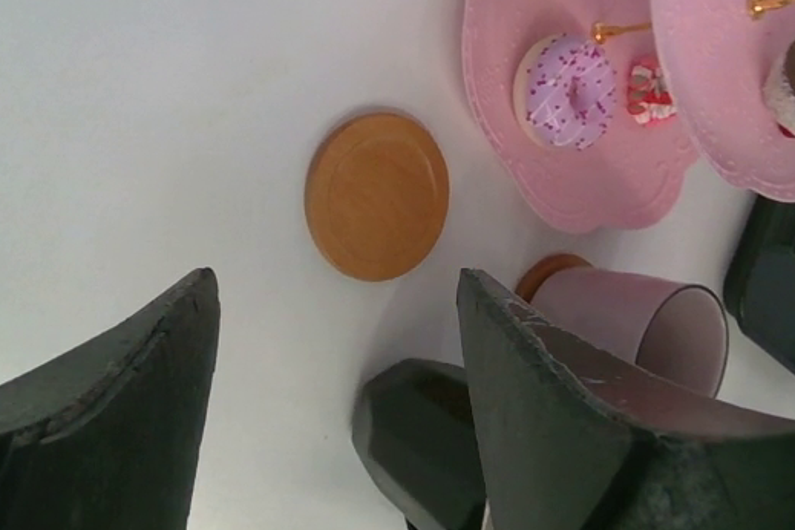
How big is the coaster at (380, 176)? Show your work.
Physical span ≈ 9.0 cm
Opposite edges: (376, 114), (376, 281)
Span in pixels = 281 - 114 = 167 px
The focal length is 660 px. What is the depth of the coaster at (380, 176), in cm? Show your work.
Distance from the camera = focal length * physical span / span in pixels = 660 * 9.0 / 167 = 35.6 cm
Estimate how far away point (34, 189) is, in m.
0.271
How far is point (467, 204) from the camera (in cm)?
39.0
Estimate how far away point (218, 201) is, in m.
0.312
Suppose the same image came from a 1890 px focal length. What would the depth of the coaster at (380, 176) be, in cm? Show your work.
Distance from the camera = focal length * physical span / span in pixels = 1890 * 9.0 / 167 = 101.9 cm
